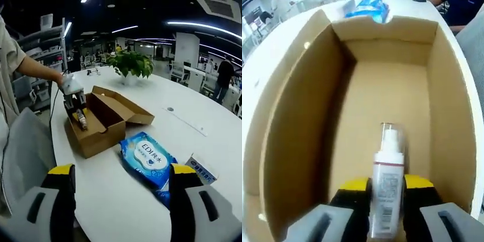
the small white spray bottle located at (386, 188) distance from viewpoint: 91 mm
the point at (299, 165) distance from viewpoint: 116 mm
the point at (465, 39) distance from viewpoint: 189 mm
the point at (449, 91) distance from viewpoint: 94 mm
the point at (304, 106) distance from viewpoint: 125 mm
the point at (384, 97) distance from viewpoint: 171 mm
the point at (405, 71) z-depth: 184 mm
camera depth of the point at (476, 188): 41 mm
